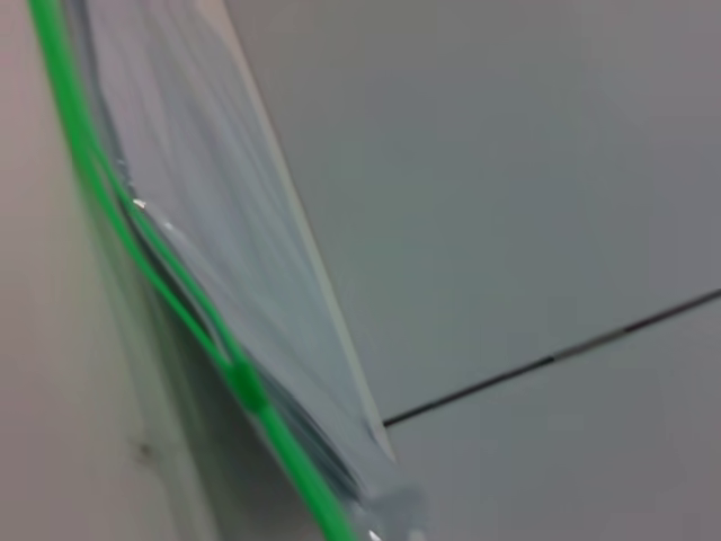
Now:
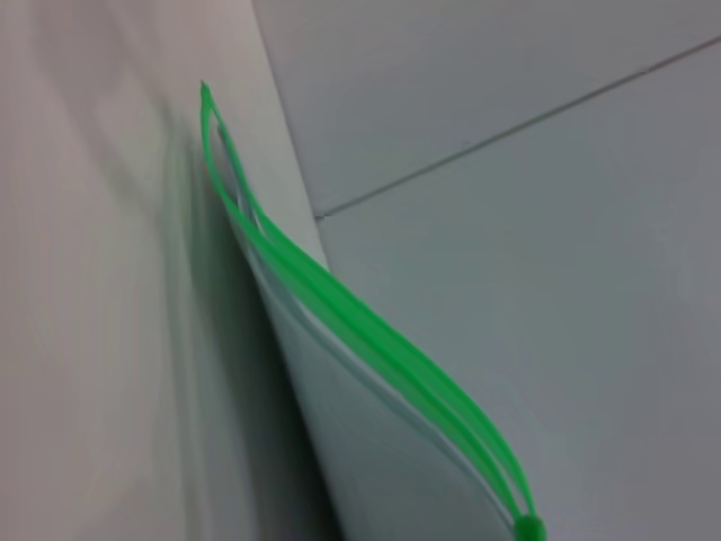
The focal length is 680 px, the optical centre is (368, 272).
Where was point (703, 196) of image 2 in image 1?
out of view
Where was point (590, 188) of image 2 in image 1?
out of view
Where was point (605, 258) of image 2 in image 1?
out of view
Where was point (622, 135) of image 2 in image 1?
out of view
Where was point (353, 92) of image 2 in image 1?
out of view
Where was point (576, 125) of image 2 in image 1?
out of view
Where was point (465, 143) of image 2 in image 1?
out of view
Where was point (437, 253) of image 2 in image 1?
out of view
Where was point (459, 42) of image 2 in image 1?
out of view
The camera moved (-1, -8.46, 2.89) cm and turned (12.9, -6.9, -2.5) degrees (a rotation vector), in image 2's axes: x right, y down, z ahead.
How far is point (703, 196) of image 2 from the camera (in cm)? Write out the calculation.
Same point in image 1: out of view, so can't triangulate
Depth: about 52.7 cm
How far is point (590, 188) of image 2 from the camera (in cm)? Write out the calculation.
Same point in image 1: out of view, so can't triangulate
Depth: about 55.6 cm
